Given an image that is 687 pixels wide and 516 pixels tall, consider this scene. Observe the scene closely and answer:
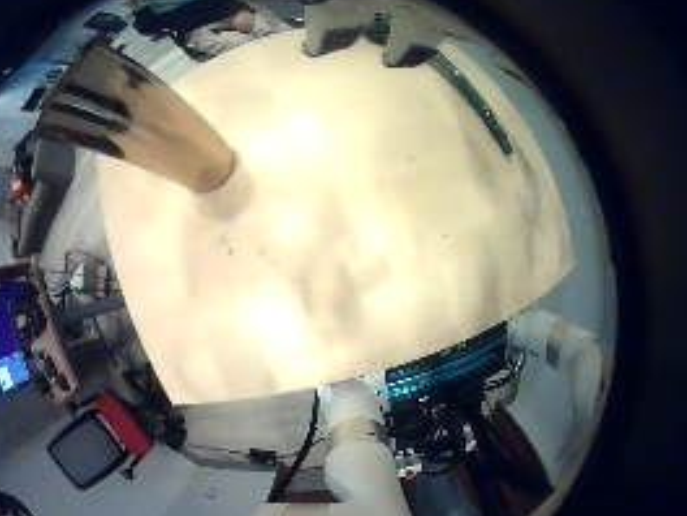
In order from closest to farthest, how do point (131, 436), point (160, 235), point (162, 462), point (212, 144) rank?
1. point (212, 144)
2. point (160, 235)
3. point (131, 436)
4. point (162, 462)

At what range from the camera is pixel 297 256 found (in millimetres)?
298

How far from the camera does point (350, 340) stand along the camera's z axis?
303 millimetres

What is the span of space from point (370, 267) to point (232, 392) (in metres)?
0.341

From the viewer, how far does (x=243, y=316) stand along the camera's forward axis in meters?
0.280

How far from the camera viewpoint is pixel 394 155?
0.330 m

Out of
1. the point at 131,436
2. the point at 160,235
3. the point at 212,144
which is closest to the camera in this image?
the point at 212,144

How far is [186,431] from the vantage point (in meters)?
0.772

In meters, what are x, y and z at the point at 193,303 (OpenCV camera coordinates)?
(-0.259, 0.071, 0.267)

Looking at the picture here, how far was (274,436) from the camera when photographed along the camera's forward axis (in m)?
0.931

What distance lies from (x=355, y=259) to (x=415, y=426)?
0.416m

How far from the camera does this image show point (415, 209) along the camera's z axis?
32.8 centimetres

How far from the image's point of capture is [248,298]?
0.929 feet

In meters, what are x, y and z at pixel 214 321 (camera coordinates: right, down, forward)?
(-0.218, 0.105, 0.272)

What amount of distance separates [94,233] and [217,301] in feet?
6.211

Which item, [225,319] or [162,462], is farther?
[162,462]

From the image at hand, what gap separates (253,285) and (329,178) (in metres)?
0.207

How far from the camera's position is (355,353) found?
30.4 cm

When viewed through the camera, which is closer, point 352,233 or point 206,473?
point 352,233

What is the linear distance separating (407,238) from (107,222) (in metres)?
0.631

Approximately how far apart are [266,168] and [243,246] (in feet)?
0.445

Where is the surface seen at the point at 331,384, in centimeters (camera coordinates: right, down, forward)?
(-0.6, 23.2, 32.4)

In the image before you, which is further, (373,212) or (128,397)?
(128,397)
